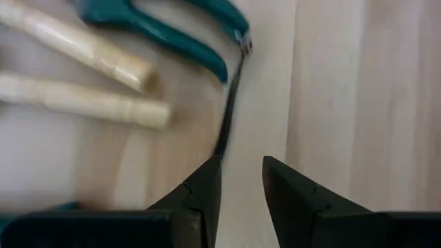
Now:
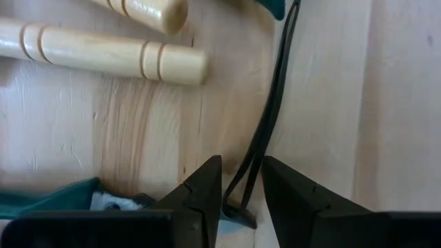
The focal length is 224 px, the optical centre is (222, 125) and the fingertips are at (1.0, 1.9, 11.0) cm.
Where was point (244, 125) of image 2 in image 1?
[200, 159]
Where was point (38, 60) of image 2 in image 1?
[35, 105]
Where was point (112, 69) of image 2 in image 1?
[97, 114]
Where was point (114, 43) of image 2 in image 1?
[99, 95]
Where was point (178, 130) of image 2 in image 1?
[147, 164]
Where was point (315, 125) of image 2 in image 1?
[253, 161]
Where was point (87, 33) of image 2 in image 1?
[78, 87]
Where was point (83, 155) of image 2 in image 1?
[65, 182]
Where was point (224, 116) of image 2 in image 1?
[184, 152]
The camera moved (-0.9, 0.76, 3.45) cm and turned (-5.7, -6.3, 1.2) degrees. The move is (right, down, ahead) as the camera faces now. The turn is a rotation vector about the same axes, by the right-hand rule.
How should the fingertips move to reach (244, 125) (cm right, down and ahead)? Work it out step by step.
Match in image 1: (200, 159)
Lens distortion: small
With the camera's turn undone = (200, 159) rotated by (5.7, 6.3, -1.2) degrees = (225, 137)
Shift in x = 225 - 244 = -19 px
Pixels from centre = 225 - 222 = 3 px
Depth = (focal length * move right - pixels from centre * move ahead) / shift = (224 * (-0.9) - 3 * 3.45) / (-19) = (-201.6 - 10.35) / (-19) = -211.95 / (-19) = 11.2 cm
Right of the camera = (x - centre x) * depth / focal length = (244 - 222) * 11.2 / 224 = 1.1 cm
Down from the camera = (y - centre y) * depth / focal length = (125 - 125) * 11.2 / 224 = 0.0 cm
From the fingertips = (right, down, depth) - fingertips = (1.1, 0.0, 11.2) - (1.0, 1.9, 11.0) = (0.1, -1.9, 0.2) cm
Between the fingers? maybe
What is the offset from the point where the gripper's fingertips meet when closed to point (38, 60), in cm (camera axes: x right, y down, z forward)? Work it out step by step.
Match in image 1: (35, 105)
Lens distortion: small
With the camera's turn undone = (35, 105) rotated by (5.7, 6.3, -1.2) degrees = (71, 88)
Shift in x = 71 - 38 = 33 px
Pixels from centre = 71 - 222 = -151 px
Depth = (focal length * move right - pixels from centre * move ahead) / shift = (224 * (-0.9) - (-151) * 3.45) / 33 = (-201.6 - (-520.95)) / 33 = 319.35 / 33 = 9.7 cm
Right of the camera = (x - centre x) * depth / focal length = (38 - 222) * 9.7 / 224 = -8.0 cm
Down from the camera = (y - centre y) * depth / focal length = (60 - 125) * 9.7 / 224 = -2.8 cm
From the fingertips = (right, down, depth) - fingertips = (-8.0, -2.8, 9.7) - (1.0, 1.9, 11.0) = (-9.0, -4.7, -1.3) cm
Between the fingers? no
